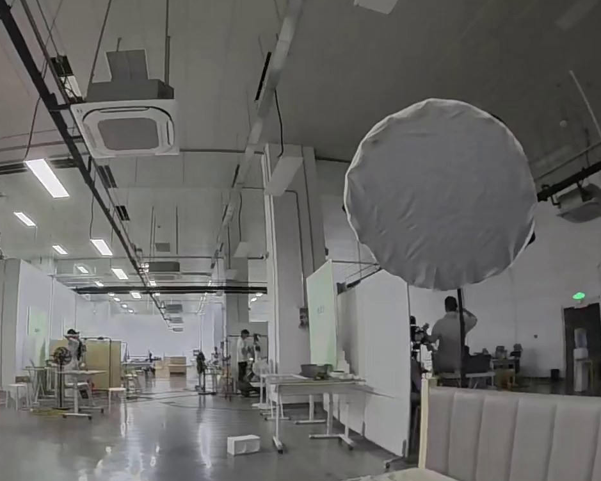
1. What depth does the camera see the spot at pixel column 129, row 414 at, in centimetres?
494.3cm
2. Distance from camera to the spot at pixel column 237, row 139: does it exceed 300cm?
yes
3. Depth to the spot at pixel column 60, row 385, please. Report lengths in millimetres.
4891mm
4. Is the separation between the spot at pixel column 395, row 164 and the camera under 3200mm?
yes
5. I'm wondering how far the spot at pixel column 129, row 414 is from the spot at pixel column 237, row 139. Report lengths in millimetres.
5534mm
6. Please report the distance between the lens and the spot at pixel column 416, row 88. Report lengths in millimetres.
6011mm
